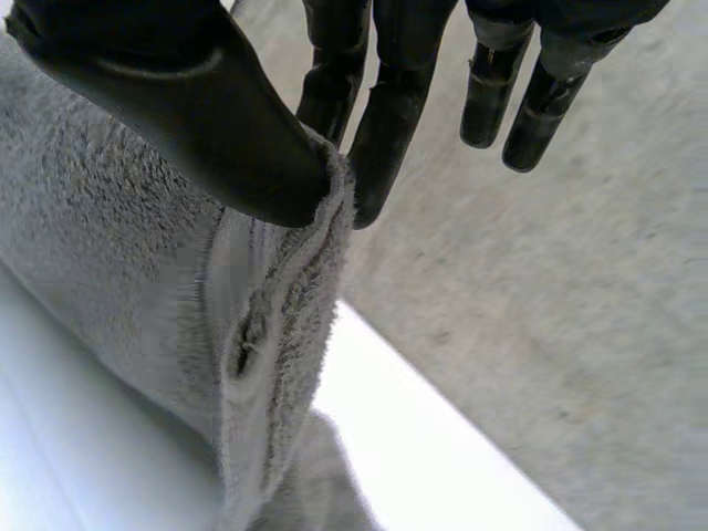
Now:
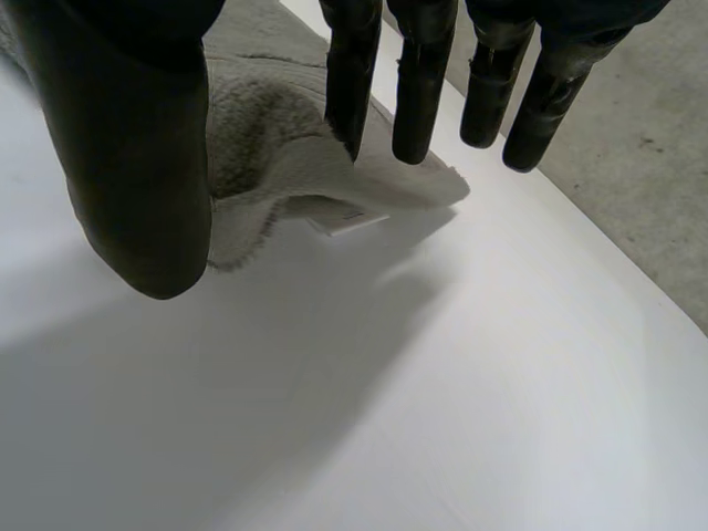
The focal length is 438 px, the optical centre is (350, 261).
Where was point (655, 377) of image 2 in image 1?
out of view
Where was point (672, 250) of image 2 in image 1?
[609, 515]
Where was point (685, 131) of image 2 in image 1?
[592, 407]
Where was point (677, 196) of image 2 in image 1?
[600, 464]
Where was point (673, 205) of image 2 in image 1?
[598, 472]
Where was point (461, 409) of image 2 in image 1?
out of view
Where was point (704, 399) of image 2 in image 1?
out of view
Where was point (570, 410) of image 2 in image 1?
out of view
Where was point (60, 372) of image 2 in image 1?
out of view
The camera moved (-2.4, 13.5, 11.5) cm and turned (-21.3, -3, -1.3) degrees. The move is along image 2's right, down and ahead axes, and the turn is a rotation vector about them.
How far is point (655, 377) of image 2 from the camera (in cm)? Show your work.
Same point in image 1: out of view, so can't triangulate
Depth ~ 32.8 cm
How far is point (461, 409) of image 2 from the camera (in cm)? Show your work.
Same point in image 1: out of view, so can't triangulate
Depth ~ 21.4 cm
